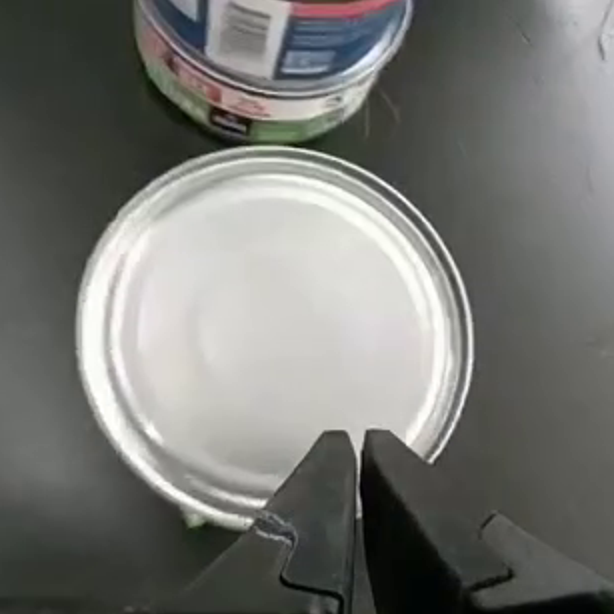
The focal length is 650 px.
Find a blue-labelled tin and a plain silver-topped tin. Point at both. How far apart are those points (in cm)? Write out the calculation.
Blue-labelled tin: at (303, 41), depth ~ 16.7 cm
Plain silver-topped tin: at (277, 331), depth ~ 13.6 cm
Difference across the image ~ 7.6 cm
Depth difference = 16.7 - 13.6 = 3.1 cm
Distance = sqrt(difference across the image**2 + depth difference**2) = sqrt(7.6**2 + 3.1**2) = 8.2 cm
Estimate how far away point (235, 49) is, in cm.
17.2
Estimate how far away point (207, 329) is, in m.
0.134
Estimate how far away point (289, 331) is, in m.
0.136
